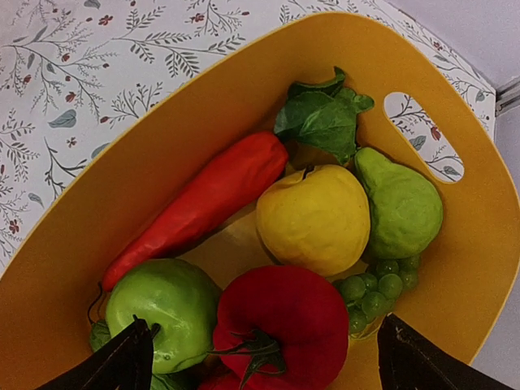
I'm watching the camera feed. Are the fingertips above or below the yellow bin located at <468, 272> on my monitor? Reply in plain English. The fingertips appear below the yellow bin located at <468, 272> in the picture.
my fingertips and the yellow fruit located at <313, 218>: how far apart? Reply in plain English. Straight-line range from the fingertips to the yellow fruit located at <313, 218>: 7.5 centimeters.
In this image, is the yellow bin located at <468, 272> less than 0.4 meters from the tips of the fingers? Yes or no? yes
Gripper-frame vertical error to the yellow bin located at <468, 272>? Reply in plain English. The TCP, moving up or down in the end effector's frame to center on the yellow bin located at <468, 272>, needs to go 3.0 centimeters down.
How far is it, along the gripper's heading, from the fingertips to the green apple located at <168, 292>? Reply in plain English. The along-axis distance from the fingertips to the green apple located at <168, 292> works out to 4.2 centimeters.
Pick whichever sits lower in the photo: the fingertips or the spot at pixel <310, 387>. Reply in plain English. The spot at pixel <310, 387> is lower in the photo.
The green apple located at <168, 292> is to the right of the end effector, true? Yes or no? no
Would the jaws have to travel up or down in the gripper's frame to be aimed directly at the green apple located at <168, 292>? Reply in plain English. To aim directly at the green apple located at <168, 292>, the end effector must shift, in its own frame, down.
